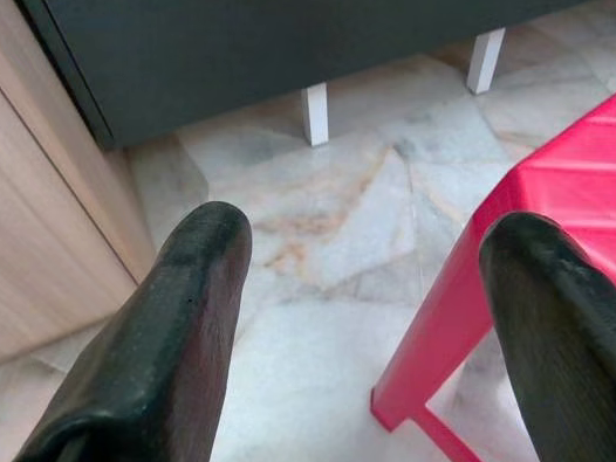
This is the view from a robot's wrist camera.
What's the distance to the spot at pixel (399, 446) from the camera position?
Roughly 61.5 cm
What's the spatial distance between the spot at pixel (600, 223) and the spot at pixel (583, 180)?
Roughly 3.6 cm
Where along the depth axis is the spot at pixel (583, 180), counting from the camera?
Roughly 28.2 cm
